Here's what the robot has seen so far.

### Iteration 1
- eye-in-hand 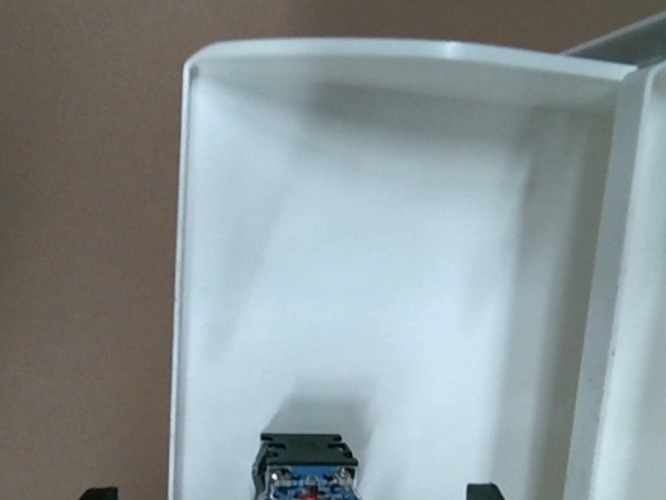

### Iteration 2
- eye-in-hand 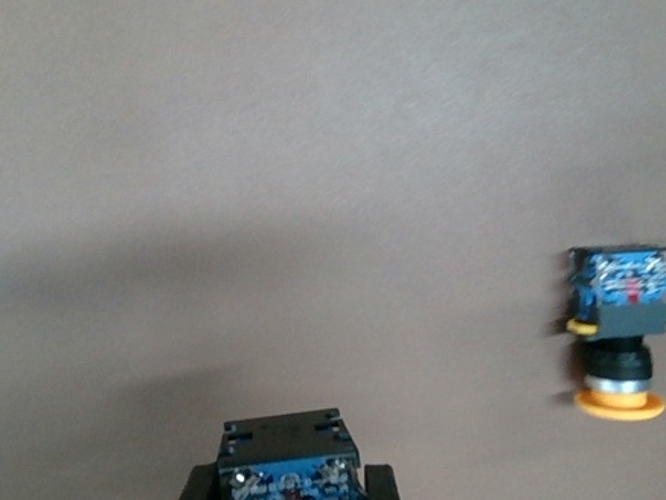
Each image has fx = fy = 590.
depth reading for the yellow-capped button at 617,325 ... 25.6 centimetres
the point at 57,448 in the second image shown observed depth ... 27.9 centimetres
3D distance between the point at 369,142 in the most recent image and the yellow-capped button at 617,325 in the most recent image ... 13.6 centimetres
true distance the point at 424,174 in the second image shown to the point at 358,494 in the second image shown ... 16.9 centimetres
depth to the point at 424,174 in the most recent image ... 27.3 centimetres
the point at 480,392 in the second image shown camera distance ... 28.7 centimetres
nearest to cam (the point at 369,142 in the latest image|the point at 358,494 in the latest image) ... the point at 358,494 in the latest image
